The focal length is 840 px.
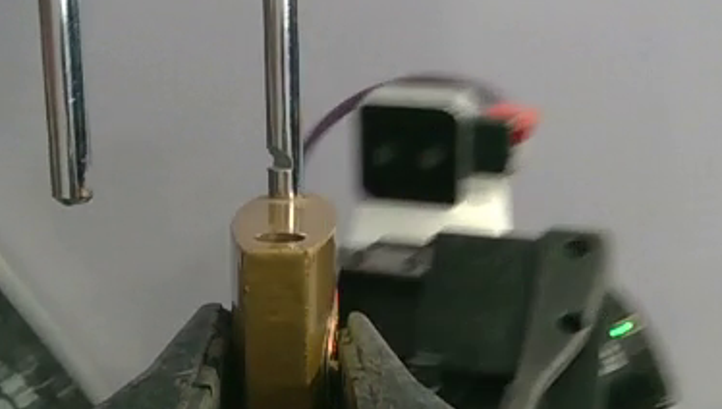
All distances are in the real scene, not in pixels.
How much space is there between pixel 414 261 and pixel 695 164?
1.601 feet

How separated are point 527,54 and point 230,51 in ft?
0.824

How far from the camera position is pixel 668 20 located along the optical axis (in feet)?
2.254

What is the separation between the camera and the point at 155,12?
721mm

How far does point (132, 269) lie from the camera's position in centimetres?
77.9

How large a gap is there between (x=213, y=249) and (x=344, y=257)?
0.475 m

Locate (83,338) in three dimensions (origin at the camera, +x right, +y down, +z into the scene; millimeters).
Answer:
(-269, 130, 787)

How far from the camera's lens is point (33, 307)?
0.767m

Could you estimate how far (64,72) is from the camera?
12.9 centimetres

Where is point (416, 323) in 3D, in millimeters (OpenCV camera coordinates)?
(18, 40, 284)

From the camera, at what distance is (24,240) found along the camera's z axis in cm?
78.3

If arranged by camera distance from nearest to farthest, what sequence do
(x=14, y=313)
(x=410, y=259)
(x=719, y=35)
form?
(x=410, y=259), (x=719, y=35), (x=14, y=313)

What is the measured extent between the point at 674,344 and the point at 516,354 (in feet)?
1.817

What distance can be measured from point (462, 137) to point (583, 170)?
0.432m

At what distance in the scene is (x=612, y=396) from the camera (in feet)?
1.106

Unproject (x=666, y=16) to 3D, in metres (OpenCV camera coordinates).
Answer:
(0.242, -0.150, 0.686)

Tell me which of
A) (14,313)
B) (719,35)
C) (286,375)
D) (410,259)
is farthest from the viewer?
(14,313)

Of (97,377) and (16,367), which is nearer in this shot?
(16,367)

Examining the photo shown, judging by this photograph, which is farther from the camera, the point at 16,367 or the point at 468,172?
the point at 16,367

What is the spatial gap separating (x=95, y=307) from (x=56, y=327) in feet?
0.132

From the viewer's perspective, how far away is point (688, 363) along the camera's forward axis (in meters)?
0.756

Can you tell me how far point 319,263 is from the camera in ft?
0.403

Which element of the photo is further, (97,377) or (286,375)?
(97,377)
